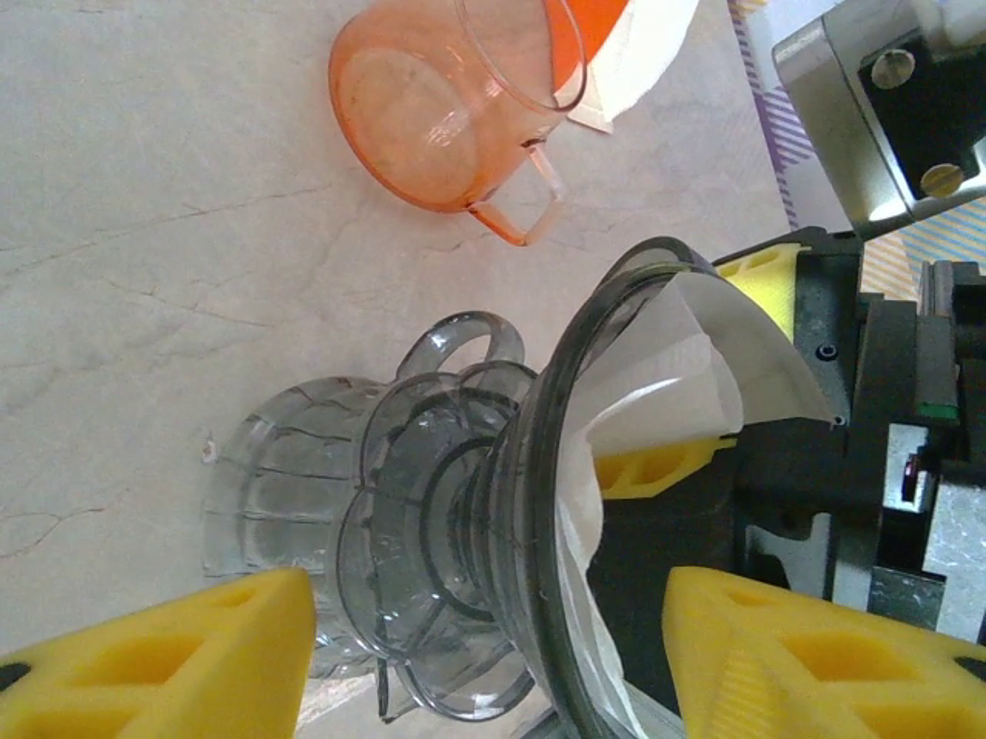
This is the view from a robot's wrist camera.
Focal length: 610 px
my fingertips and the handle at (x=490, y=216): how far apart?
I'd put it at 0.226 metres.
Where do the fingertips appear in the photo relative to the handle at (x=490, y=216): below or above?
In the photo, the fingertips are below the handle at (x=490, y=216).
